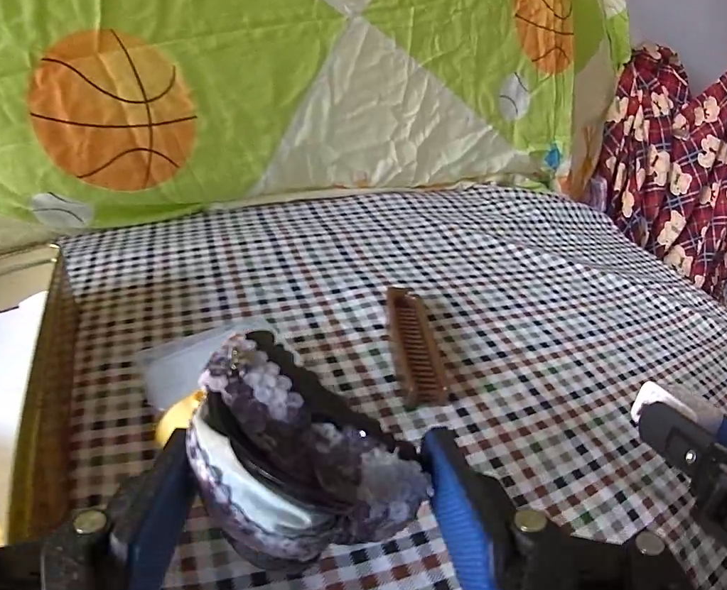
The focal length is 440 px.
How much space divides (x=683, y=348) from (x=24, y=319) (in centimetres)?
53.4

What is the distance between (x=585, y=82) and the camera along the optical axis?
24.14 inches

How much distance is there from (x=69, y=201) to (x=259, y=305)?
0.751 ft

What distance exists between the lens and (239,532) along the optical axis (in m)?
0.085

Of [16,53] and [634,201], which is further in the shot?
[634,201]

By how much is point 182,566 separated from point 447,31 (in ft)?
1.778

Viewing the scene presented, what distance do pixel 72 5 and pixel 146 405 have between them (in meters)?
0.336

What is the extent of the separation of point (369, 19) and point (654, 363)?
414mm

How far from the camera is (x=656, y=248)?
69.8cm

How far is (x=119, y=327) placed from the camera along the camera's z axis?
0.263 meters

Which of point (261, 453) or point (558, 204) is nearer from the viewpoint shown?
point (261, 453)

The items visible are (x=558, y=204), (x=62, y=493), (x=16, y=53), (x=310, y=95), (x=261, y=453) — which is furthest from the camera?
(x=558, y=204)

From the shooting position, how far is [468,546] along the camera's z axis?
0.078 m

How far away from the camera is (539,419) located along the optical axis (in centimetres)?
22.7

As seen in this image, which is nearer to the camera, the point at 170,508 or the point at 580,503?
the point at 170,508

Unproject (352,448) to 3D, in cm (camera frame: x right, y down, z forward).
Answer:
(-0.2, 3.6, 9.8)

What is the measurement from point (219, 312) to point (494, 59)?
46.0 cm

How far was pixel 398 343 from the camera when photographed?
0.827 feet

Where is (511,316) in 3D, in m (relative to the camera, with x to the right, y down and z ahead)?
(0.113, 0.015, 0.317)

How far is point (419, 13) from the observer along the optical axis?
409 millimetres

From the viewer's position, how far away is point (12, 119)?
0.262m

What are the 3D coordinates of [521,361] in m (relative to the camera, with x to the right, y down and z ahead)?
(0.105, 0.042, 0.273)

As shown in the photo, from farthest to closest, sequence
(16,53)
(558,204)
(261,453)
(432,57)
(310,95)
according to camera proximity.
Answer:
(558,204) → (432,57) → (310,95) → (16,53) → (261,453)
